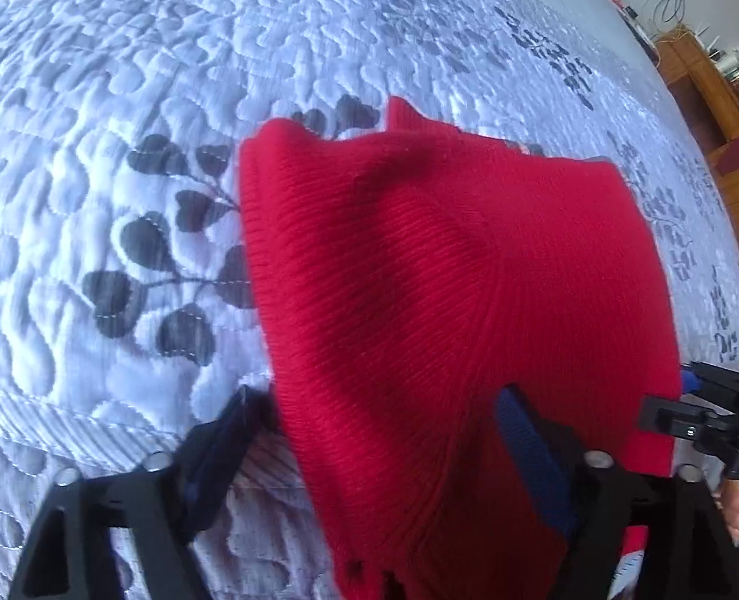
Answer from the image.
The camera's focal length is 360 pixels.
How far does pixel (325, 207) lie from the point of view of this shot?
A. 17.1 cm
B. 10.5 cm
B.
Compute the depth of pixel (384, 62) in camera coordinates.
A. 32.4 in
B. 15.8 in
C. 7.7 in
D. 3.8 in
C.
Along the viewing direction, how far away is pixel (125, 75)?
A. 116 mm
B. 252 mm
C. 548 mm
A.
